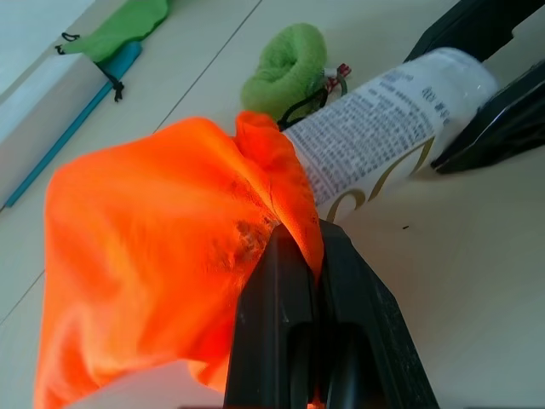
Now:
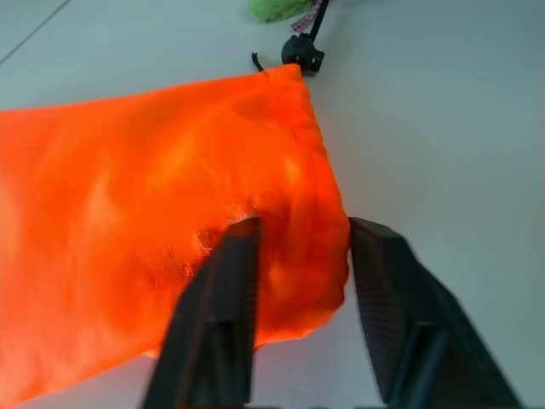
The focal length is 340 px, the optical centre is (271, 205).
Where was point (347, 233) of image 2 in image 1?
moved
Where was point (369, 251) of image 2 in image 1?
on the gripper
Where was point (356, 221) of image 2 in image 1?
on the gripper
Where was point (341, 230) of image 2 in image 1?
moved
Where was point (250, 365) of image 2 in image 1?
on the gripper
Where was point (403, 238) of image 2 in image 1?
on the gripper
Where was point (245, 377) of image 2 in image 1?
on the gripper
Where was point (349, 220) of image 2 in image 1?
on the gripper
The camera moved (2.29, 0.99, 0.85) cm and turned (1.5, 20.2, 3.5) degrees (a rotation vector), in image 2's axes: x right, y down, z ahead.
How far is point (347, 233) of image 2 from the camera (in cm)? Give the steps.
Same point in image 1: it moved, so can't triangulate
Depth ≈ 10.1 cm
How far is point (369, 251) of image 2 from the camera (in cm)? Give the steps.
Same point in image 1: it moves with the camera, so can't triangulate
Depth ≈ 8.3 cm
